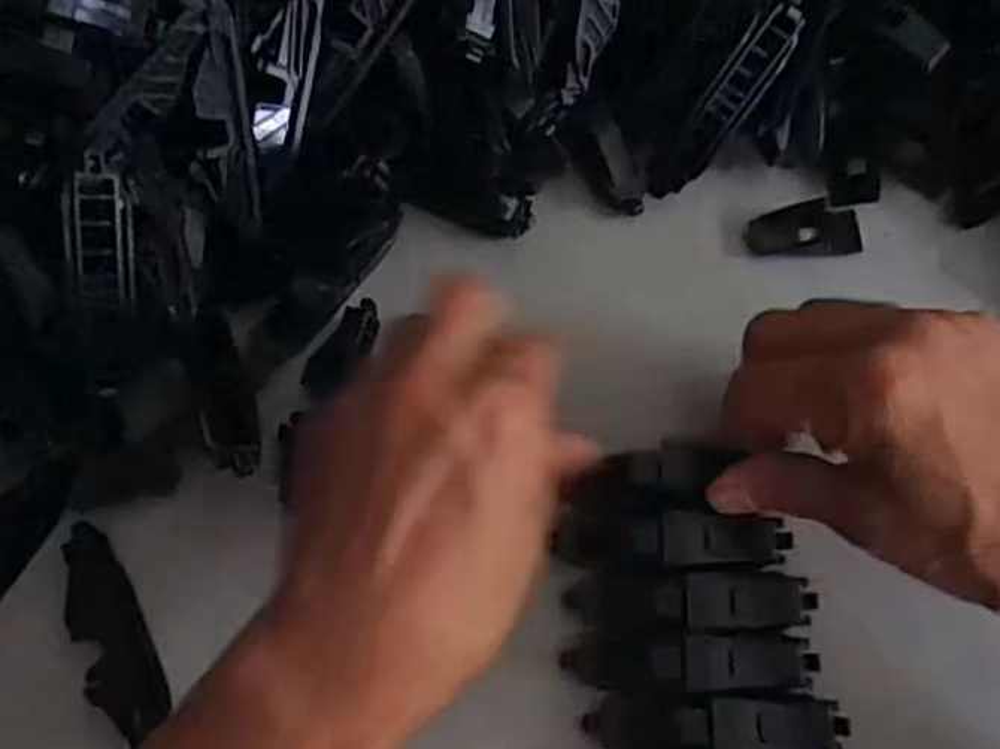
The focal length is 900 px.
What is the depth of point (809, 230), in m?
0.349
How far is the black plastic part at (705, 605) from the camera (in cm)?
30.3
